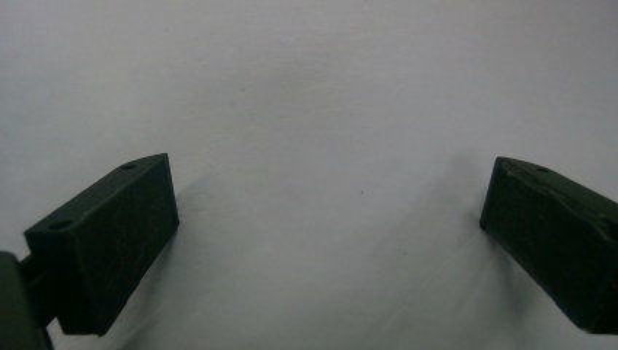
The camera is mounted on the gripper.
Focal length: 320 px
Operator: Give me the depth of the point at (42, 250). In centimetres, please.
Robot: 6 centimetres from the camera.
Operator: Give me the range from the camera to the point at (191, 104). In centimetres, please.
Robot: Somewhere near 12 centimetres.
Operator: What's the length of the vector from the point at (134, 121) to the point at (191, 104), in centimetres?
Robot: 2 centimetres
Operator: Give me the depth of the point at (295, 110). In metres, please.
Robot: 0.12 metres.
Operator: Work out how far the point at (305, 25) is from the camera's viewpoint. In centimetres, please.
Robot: Roughly 13 centimetres from the viewpoint.
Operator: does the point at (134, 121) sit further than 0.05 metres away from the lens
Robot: yep
